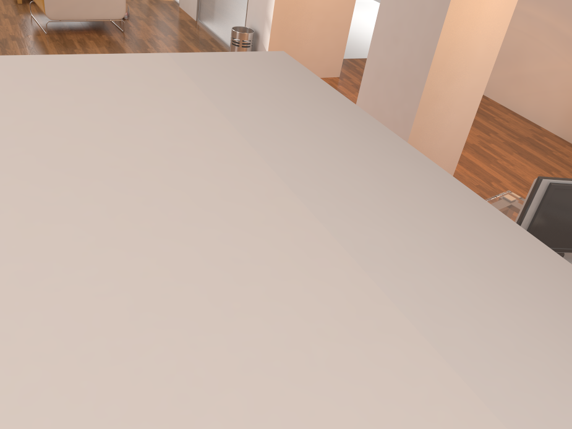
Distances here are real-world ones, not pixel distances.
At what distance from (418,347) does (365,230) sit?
0.07m

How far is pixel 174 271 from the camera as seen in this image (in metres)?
0.22

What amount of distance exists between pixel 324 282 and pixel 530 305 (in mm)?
91

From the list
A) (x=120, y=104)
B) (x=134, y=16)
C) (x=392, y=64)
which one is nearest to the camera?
(x=120, y=104)

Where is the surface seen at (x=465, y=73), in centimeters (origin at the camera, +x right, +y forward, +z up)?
(131, 401, 103)

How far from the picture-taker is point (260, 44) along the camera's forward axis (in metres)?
5.96

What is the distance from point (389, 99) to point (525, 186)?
5.10 feet

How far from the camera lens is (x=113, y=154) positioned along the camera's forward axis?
0.29m

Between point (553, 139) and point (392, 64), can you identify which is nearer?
point (392, 64)

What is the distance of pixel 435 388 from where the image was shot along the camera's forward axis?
0.63ft

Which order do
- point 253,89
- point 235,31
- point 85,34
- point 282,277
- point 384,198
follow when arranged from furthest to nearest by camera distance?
point 85,34 → point 235,31 → point 253,89 → point 384,198 → point 282,277

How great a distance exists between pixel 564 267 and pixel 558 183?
2.24 m

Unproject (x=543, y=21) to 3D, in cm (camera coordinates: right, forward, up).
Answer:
(276, 588, 206)

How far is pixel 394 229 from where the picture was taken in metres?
0.27

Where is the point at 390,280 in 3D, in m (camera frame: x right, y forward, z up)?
(0.05, 0.24, -0.03)

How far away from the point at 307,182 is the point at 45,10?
6.67 metres

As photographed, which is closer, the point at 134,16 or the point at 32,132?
the point at 32,132

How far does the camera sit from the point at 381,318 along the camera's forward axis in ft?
0.71

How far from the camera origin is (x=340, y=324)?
210 mm

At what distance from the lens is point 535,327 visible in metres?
0.23

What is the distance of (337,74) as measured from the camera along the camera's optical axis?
6434mm

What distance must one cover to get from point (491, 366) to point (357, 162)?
15 centimetres

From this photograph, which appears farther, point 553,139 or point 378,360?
point 553,139
